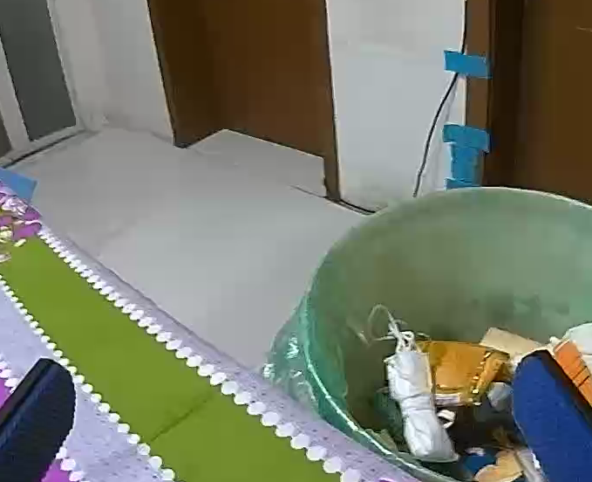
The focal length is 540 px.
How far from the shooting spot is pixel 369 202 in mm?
1717

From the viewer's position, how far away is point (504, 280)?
411 mm

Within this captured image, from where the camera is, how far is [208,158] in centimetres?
221.5

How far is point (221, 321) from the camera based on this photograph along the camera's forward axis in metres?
1.394

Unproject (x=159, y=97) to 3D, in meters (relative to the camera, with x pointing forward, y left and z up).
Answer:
(2.268, 0.610, 0.635)

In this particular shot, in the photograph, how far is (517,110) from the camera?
55.75 inches

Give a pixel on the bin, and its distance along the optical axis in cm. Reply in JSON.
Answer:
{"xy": [474, 251], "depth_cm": 40.4}

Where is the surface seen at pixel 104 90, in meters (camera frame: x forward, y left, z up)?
(2.574, 0.997, 0.773)

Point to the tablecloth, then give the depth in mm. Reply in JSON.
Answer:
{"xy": [134, 478], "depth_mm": 204}

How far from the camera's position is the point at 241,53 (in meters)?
2.099

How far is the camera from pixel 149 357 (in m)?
0.263

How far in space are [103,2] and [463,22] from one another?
1.767m

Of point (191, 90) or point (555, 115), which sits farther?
point (191, 90)

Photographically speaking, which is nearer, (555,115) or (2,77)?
(555,115)

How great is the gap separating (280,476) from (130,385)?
0.092 meters

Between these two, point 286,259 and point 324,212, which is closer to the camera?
point 286,259

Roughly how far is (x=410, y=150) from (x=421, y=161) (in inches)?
1.80

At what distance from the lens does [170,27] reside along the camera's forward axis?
204.6 cm

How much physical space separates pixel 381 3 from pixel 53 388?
55.80 inches
